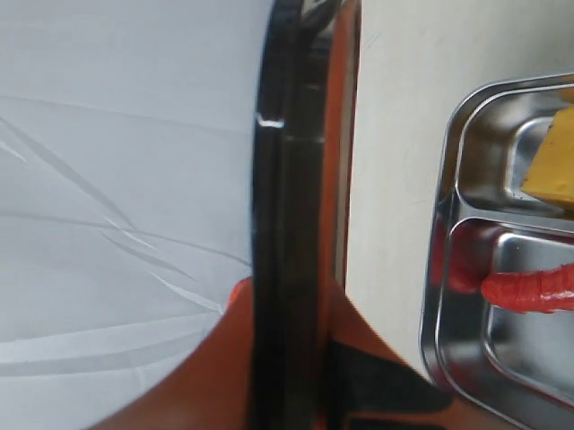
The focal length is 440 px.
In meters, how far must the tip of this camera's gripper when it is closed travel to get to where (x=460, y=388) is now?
0.25

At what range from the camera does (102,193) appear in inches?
20.68

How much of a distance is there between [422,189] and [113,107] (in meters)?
0.37

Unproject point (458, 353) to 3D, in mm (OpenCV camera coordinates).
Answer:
(130, 120, 336)

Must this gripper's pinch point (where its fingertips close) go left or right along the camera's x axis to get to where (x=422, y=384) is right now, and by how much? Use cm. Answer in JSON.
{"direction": "right", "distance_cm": 2.0}

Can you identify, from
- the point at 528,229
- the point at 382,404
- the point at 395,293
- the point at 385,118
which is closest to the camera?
the point at 382,404

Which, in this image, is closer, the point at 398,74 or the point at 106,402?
the point at 398,74

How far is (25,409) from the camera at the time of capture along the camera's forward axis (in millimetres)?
486

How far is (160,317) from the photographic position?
0.57 metres

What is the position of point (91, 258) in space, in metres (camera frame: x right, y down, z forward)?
(-0.228, 0.075, 0.520)

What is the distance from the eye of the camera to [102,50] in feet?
1.71

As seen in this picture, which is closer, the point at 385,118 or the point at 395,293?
the point at 395,293

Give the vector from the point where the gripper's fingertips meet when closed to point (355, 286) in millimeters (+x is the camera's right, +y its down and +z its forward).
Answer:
(75, 68, 363)

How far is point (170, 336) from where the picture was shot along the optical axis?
0.58m

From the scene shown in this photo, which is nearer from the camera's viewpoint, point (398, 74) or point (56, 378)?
point (398, 74)

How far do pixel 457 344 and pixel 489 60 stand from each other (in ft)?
0.76

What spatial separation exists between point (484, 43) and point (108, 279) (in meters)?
0.47

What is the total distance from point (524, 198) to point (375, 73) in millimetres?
222

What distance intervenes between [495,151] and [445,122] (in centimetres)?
7.1

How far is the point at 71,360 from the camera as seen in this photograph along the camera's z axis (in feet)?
1.68

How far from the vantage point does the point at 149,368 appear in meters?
0.56

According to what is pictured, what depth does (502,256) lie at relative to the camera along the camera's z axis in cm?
34.3

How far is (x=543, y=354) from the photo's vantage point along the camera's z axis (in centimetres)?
31.2

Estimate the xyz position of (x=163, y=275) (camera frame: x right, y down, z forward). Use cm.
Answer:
(-15.7, 10.4, 56.9)

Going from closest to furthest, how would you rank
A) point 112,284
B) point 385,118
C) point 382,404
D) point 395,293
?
point 382,404 → point 395,293 → point 385,118 → point 112,284

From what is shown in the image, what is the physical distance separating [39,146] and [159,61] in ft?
0.57

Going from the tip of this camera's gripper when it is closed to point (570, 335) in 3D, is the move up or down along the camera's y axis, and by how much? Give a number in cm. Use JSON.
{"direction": "down", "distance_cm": 6.3}
